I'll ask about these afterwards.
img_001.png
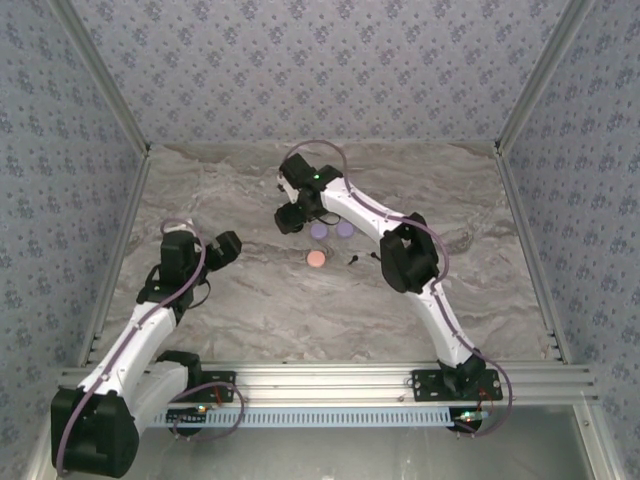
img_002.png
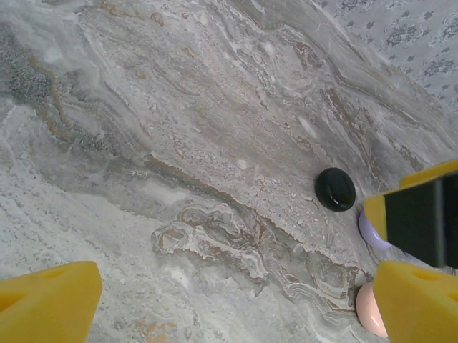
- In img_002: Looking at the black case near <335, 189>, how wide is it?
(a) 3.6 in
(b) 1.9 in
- (b) 1.9 in
